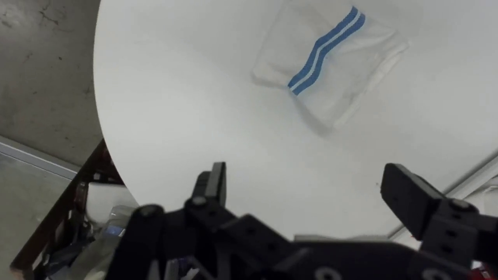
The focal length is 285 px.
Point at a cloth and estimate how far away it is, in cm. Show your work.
Position in the image: (350, 65)
Opposite edges: (275, 21), (370, 88)
Size in the image = √((370 - 275)² + (88 - 21)²) = 116 px
True size ≈ 15.6 cm
Depth = focal length · true size / size in the image = 285 · 15.6 / 116 = 38.3 cm
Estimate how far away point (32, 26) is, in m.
1.127
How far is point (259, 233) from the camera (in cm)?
9.0
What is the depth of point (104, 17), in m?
0.383
